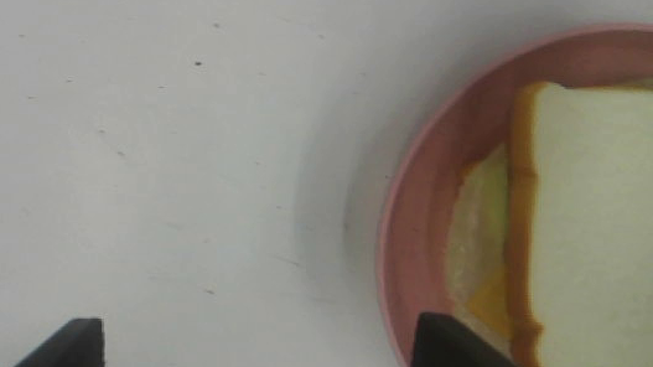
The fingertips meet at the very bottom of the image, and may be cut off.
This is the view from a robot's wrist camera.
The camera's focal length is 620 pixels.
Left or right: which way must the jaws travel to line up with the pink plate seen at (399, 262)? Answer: Should be right.
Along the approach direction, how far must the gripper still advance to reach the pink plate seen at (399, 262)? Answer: That'd be 15.7 cm.
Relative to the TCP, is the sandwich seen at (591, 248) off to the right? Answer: Yes
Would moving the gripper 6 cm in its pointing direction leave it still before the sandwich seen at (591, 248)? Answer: Yes
